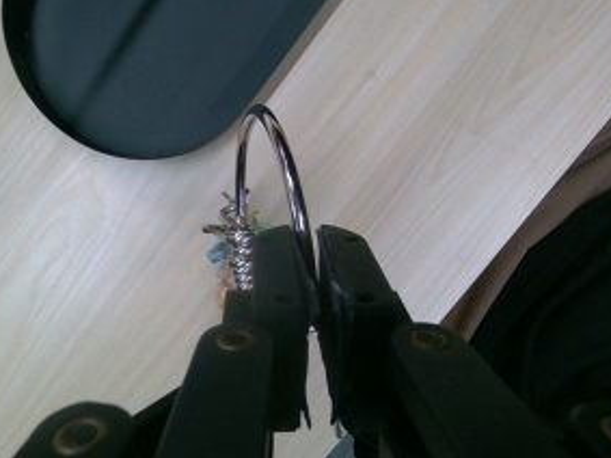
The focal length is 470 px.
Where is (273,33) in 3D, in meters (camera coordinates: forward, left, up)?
(0.300, 0.021, 0.125)

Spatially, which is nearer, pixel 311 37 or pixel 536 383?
pixel 311 37

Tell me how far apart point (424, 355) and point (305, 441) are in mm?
310

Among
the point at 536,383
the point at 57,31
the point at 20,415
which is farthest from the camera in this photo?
the point at 536,383

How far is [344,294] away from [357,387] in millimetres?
17

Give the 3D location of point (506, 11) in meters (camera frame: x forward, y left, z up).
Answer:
(0.323, -0.131, 0.143)

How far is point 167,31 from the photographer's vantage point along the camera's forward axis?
0.948 feet

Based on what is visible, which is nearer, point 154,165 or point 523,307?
point 154,165

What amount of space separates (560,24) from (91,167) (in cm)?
32.5

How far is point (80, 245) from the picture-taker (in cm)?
30.0

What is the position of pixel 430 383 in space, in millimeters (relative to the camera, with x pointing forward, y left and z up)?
(64, -16, -21)

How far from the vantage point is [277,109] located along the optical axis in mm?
308

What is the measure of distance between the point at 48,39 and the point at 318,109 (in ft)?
0.574

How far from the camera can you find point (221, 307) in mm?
321

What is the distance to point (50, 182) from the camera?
291 millimetres

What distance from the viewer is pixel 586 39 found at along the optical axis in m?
0.334

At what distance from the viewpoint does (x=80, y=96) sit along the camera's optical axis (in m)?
0.285

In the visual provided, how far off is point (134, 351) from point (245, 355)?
0.279m

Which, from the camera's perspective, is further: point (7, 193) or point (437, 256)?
point (437, 256)

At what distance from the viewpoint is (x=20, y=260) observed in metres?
0.295

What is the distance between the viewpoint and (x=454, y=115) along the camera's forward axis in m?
0.327

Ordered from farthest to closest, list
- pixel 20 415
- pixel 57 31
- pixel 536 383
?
pixel 536 383, pixel 20 415, pixel 57 31

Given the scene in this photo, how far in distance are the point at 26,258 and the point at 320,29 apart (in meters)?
0.245
